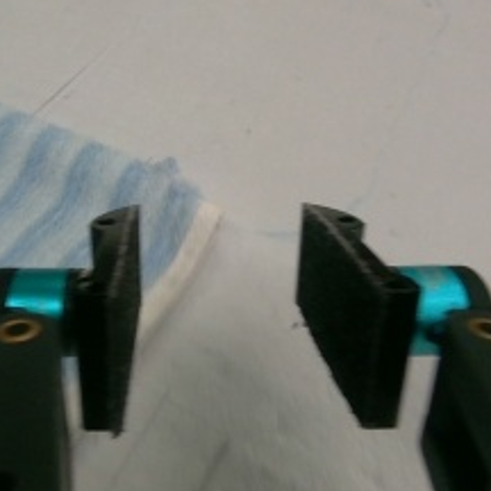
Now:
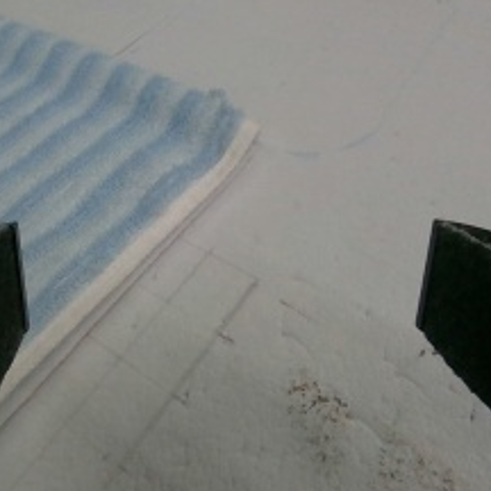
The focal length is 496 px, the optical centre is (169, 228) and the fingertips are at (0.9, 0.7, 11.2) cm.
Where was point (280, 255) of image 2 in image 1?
[258, 399]
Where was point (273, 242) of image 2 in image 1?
[247, 379]
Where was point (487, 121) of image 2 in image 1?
out of view
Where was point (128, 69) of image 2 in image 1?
[53, 135]
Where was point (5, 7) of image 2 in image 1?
out of view
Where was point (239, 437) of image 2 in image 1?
out of view
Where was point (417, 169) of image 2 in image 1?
[422, 250]
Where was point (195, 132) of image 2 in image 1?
[139, 221]
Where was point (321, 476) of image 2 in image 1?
out of view
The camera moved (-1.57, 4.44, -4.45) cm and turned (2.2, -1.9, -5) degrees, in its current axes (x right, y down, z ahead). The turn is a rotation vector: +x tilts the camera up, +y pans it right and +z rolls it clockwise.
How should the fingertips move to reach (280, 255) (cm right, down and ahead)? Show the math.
Match in image 1: (258, 399)
Lens distortion: small
Corrected for the turn = (258, 399) rotated by (-2.2, 1.9, 5) degrees = (260, 430)
Shift in y = 430 - 255 = 175 px
Pixels from centre = 430 - 228 = 202 px
Depth = (focal length * move down - pixels from centre * move ahead) / shift = (496 * 4.44 - 202 * (-4.45)) / 175 = (2202.24 - (-898.9)) / 175 = 3101.14 / 175 = 17.7 cm
Right of the camera = (x - centre x) * depth / focal length = (280 - 169) * 17.7 / 496 = 4.0 cm
Down from the camera = (y - centre y) * depth / focal length = (255 - 228) * 17.7 / 496 = 1.0 cm
From the fingertips = (right, down, depth) - fingertips = (4.0, 1.0, 17.7) - (0.9, 0.7, 11.2) = (3.1, 0.3, 6.5) cm
Between the fingers? no
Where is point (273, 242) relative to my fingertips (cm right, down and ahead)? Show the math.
Match in image 1: (247, 379)
Lens distortion: small
Corrected for the turn = (247, 379) rotated by (-2.2, 1.9, 5) degrees = (250, 408)
Shift in y = 408 - 242 = 166 px
Pixels from centre = 408 - 228 = 180 px
Depth = (focal length * move down - pixels from centre * move ahead) / shift = (496 * 4.44 - 180 * (-4.45)) / 166 = (2202.24 - (-801)) / 166 = 3003.24 / 166 = 18.1 cm
Right of the camera = (x - centre x) * depth / focal length = (273 - 169) * 18.1 / 496 = 3.8 cm
Down from the camera = (y - centre y) * depth / focal length = (242 - 228) * 18.1 / 496 = 0.5 cm
From the fingertips = (right, down, depth) - fingertips = (3.8, 0.5, 18.1) - (0.9, 0.7, 11.2) = (2.9, -0.2, 6.9) cm
Between the fingers? no
